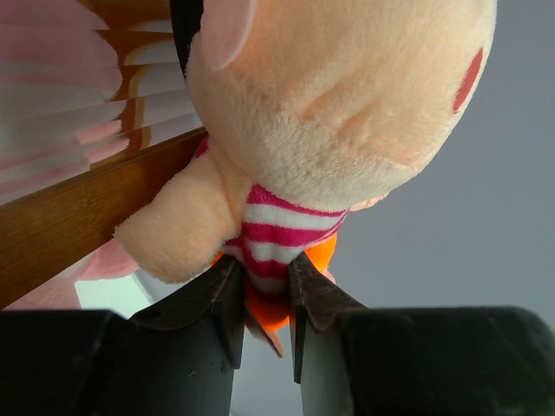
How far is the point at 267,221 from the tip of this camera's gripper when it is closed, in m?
0.044

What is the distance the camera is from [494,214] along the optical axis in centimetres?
27.2

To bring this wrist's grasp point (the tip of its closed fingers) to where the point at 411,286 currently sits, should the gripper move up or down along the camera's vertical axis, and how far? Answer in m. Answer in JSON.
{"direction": "down", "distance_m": 0.056}

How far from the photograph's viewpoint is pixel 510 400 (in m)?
0.029

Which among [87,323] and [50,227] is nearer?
[87,323]

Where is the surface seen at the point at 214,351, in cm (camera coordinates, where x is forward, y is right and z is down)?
(8.4, -1.6, 3.4)

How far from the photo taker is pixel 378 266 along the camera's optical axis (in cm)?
32.9

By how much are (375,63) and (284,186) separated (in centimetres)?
4.0

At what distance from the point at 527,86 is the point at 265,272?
8.99 inches

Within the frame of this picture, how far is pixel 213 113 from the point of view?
0.321 feet

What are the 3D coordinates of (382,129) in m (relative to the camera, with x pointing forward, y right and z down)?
(0.093, 0.028, -0.023)

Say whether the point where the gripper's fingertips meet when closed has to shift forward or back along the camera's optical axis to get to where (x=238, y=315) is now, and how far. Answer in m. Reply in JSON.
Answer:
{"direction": "back", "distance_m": 0.028}

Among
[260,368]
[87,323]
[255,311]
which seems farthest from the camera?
[260,368]

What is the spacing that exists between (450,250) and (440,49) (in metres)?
0.255

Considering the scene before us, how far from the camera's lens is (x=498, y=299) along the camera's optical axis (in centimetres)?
31.3

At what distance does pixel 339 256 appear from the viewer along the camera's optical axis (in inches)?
13.18

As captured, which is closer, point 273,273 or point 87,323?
point 87,323

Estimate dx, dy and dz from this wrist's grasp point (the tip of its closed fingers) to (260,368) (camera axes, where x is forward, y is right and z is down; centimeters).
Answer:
(42.9, -2.7, 25.1)

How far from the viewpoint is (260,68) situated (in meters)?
0.087

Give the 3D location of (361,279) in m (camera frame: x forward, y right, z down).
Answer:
(0.340, 0.081, 0.067)

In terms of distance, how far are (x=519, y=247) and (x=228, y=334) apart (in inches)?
11.06

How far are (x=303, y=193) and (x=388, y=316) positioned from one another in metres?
0.069

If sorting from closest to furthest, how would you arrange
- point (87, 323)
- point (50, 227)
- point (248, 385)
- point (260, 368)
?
point (87, 323), point (50, 227), point (260, 368), point (248, 385)

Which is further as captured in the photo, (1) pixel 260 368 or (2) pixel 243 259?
(1) pixel 260 368

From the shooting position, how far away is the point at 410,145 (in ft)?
0.317

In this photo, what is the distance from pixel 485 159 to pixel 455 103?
19.3 cm

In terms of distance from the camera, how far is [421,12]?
0.260 ft
